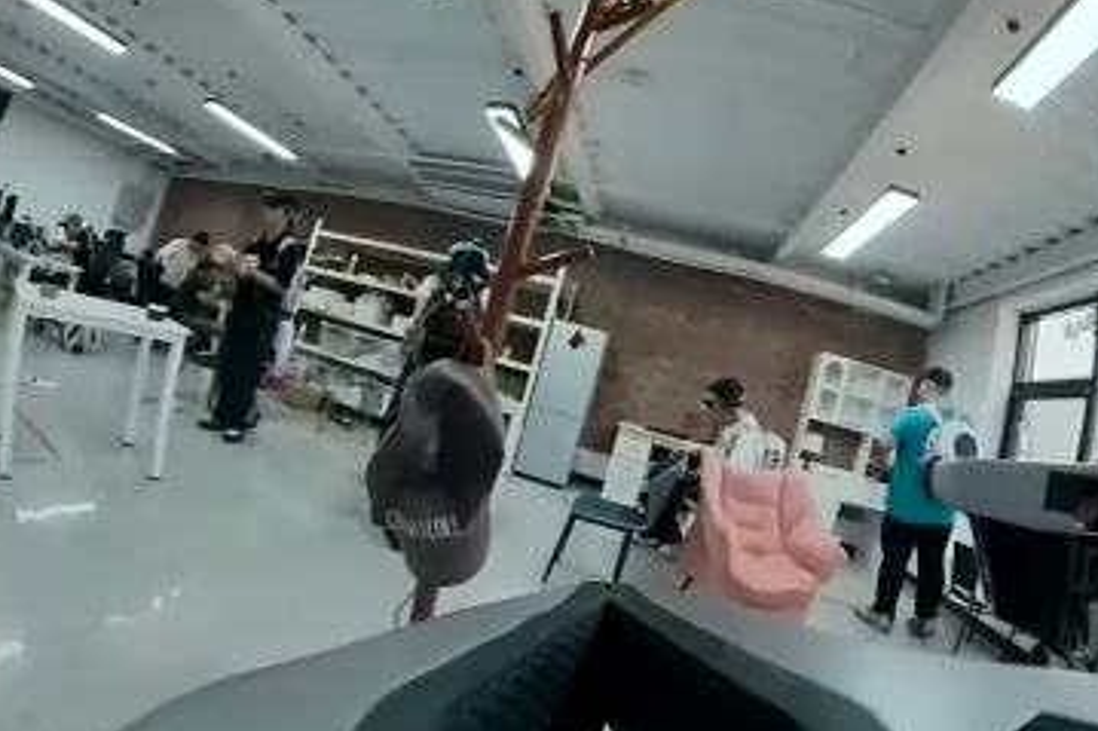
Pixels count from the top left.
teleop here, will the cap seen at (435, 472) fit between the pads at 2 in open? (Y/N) N.
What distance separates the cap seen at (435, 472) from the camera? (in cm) Approx. 46.4 cm.
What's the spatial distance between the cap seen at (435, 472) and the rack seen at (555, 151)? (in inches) Approx. 16.5 in.
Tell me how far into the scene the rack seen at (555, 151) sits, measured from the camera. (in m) Approx. 0.568 m.
